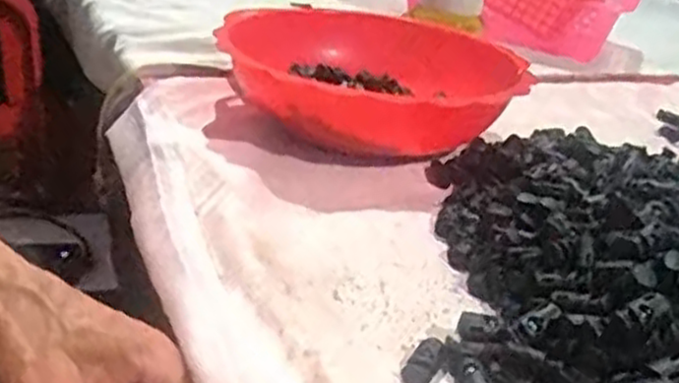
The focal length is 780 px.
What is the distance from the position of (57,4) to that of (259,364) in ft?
2.710

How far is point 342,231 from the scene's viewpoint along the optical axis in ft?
1.546

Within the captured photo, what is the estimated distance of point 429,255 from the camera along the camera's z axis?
45.3cm

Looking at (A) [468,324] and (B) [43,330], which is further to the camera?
(A) [468,324]

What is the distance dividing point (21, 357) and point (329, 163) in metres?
0.308

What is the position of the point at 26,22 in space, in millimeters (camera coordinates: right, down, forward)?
(-405, -219, 1010)

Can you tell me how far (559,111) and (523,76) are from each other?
6.45 inches

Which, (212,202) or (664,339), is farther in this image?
(212,202)

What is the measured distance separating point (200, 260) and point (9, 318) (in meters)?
0.112

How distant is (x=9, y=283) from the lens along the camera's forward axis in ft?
1.086

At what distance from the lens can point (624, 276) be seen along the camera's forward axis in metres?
0.358

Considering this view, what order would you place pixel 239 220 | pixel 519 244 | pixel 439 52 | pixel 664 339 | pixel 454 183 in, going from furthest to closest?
pixel 439 52, pixel 454 183, pixel 239 220, pixel 519 244, pixel 664 339

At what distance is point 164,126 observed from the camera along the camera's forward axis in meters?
0.600

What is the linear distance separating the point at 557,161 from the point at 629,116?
0.321 metres

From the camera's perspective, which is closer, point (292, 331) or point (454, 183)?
point (292, 331)

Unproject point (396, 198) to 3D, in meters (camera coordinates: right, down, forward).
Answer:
(0.039, 0.005, 0.537)

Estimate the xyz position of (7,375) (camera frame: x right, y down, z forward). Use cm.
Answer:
(-13.3, 7.3, 31.4)

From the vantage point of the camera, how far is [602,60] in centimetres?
100.5

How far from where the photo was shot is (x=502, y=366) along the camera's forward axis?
34.0 cm

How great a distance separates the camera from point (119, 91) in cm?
75.2

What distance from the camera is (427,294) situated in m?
0.410

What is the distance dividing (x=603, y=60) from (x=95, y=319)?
84.0 cm

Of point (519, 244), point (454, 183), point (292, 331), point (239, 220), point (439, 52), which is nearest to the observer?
point (292, 331)
